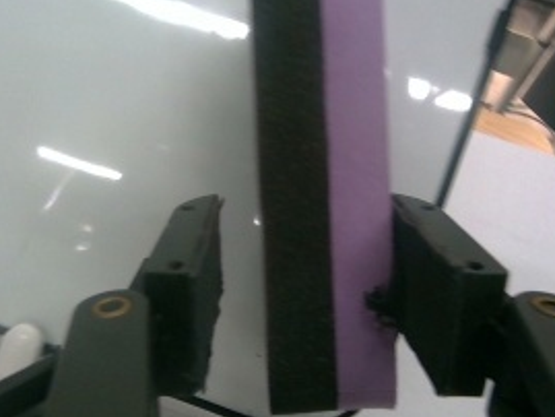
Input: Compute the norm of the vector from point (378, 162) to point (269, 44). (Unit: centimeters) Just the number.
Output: 3.1
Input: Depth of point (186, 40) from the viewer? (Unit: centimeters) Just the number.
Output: 13.9
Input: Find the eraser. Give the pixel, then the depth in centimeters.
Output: (322, 166), 8.6 centimeters
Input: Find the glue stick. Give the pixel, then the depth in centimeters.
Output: no glue stick visible
